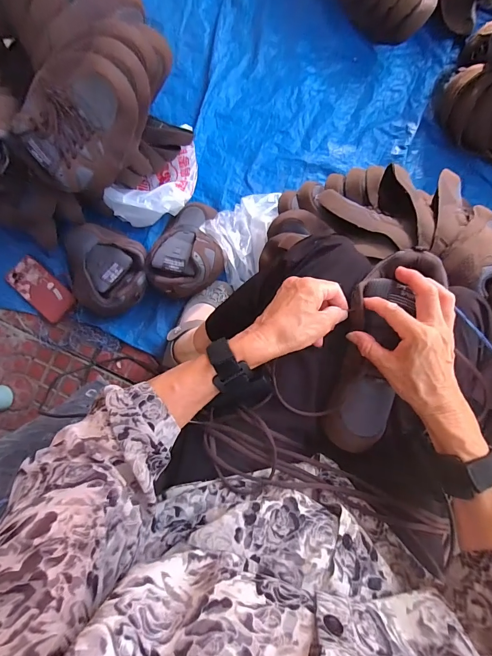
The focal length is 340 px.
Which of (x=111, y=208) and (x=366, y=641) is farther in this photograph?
(x=111, y=208)

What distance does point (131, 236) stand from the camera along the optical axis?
79.2 centimetres

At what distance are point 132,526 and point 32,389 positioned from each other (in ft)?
2.022

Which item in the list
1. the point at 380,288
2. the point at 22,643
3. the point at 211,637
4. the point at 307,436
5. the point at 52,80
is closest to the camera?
the point at 22,643

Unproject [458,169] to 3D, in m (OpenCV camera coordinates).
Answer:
(0.537, -0.400, 0.848)

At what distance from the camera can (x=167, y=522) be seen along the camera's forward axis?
341 millimetres

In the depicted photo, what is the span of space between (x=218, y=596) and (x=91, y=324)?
2.126 ft

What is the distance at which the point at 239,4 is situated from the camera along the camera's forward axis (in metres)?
0.901

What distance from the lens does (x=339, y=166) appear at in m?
0.816

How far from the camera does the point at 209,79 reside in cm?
85.8

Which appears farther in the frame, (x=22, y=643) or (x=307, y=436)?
(x=307, y=436)

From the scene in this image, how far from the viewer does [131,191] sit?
75.9 cm

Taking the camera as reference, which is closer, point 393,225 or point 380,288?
point 380,288

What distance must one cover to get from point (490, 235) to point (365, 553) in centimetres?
45.5

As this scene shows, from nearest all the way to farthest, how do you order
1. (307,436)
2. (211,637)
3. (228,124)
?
(211,637) < (307,436) < (228,124)

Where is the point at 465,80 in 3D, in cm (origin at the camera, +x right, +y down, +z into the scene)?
(50.7, -57.1, 77.6)

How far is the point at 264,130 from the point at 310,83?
18.0cm

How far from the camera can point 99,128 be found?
1.768ft

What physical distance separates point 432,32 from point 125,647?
52.09 inches

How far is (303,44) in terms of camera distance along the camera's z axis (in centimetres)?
89.8

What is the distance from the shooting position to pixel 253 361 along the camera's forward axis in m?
0.313

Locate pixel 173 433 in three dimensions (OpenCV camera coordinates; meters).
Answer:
(-0.068, 0.098, 0.313)

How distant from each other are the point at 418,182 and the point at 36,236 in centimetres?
90.4
